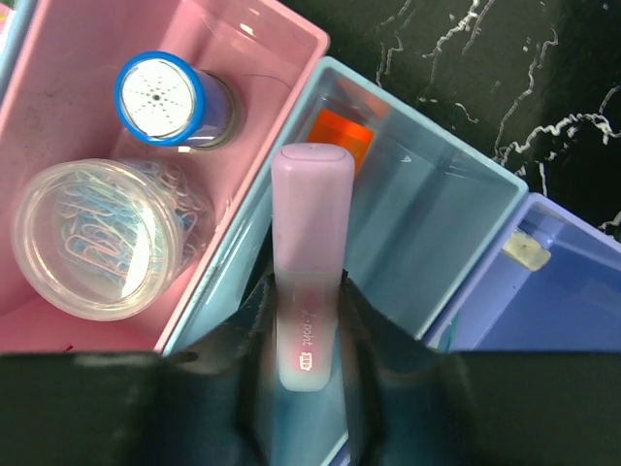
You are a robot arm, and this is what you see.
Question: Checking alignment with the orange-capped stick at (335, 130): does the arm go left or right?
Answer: right

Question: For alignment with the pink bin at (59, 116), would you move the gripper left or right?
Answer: left

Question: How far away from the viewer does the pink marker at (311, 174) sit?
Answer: about 10.6 cm

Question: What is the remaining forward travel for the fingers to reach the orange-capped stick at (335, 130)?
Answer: about 5.6 cm

